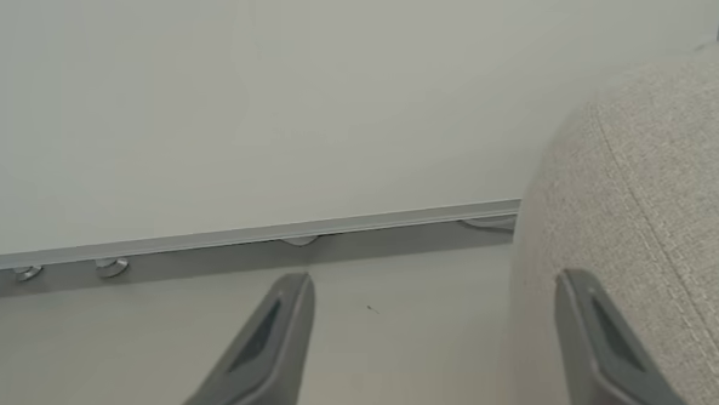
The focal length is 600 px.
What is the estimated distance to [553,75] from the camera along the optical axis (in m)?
0.593

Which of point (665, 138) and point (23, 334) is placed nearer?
point (665, 138)

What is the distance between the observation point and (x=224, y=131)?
64.0 centimetres

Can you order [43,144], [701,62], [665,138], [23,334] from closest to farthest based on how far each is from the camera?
1. [665,138]
2. [701,62]
3. [43,144]
4. [23,334]

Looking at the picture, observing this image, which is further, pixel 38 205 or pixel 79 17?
pixel 38 205

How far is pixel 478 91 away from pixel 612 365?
0.549m

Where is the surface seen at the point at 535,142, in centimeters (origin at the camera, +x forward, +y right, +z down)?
(63.6, 19.3, -6.5)

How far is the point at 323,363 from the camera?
625 mm

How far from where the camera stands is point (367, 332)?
65.3 cm

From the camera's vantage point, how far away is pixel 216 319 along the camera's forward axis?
70.9cm

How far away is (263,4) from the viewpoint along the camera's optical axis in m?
0.563

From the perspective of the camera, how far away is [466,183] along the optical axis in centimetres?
67.0

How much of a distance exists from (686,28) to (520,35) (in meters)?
0.166

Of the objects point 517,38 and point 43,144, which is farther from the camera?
point 43,144

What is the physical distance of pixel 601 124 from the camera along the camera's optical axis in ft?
0.954

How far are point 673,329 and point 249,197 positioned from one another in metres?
0.555

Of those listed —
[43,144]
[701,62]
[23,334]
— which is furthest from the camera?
[23,334]

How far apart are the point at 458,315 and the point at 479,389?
10.3 cm

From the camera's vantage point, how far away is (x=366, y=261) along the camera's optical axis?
2.487 feet

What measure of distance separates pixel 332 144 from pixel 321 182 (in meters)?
0.050

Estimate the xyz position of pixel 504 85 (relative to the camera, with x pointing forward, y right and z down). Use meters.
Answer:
(0.601, 0.149, -0.119)

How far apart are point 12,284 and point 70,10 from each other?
0.431m

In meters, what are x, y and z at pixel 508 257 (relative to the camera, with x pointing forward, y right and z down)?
(0.720, 0.186, 0.069)
